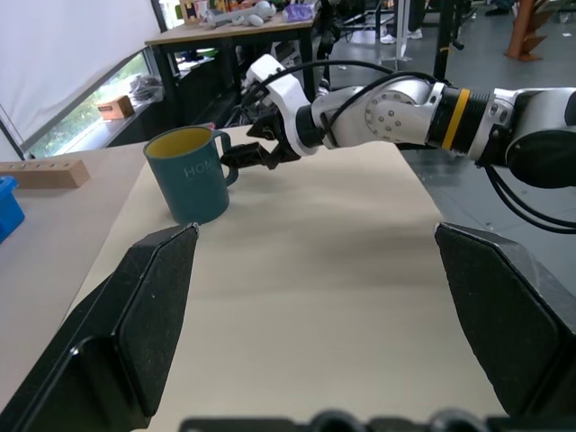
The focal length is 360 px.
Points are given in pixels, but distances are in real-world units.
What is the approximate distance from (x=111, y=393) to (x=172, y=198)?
360mm

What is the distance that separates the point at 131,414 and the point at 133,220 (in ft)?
1.384

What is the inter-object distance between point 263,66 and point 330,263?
0.238 metres

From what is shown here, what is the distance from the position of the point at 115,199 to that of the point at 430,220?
0.421 metres

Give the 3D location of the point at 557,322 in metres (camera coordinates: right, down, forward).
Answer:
(0.046, 0.017, 0.059)

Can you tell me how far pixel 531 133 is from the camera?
0.910ft

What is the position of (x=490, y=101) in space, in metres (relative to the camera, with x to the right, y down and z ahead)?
(0.177, -0.102, 0.305)

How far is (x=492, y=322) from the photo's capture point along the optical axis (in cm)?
7.5

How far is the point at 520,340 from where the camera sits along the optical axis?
0.066 m

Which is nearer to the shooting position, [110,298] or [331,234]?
[110,298]

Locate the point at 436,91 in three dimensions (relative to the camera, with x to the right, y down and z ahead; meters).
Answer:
(0.138, -0.116, 0.322)

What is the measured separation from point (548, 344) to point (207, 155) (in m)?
0.369

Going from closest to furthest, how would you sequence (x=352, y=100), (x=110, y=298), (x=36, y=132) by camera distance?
(x=110, y=298) < (x=352, y=100) < (x=36, y=132)

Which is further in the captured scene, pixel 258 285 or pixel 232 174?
pixel 232 174

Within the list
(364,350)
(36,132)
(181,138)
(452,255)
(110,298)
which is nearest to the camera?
(110,298)

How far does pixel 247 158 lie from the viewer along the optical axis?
440mm

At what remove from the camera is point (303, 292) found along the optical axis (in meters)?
0.320

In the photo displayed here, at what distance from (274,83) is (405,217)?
0.207 meters

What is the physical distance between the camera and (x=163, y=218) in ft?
1.473

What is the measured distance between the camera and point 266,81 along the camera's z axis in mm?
385

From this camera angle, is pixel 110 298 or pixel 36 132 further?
pixel 36 132

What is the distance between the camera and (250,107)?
42.7 cm

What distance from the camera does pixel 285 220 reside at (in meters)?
0.410
